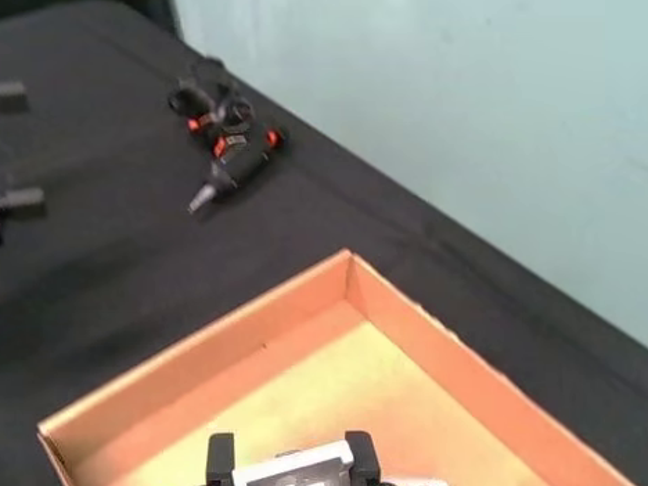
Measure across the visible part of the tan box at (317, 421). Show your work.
Actual size ≈ 24.3 cm
Edge pixels: (46, 420), (558, 423)
Apparent size = √((558 − 46)² + (423 − 420)²) = 512 px
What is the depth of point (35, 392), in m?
0.312
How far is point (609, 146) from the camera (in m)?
0.545
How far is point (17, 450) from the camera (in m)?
0.288
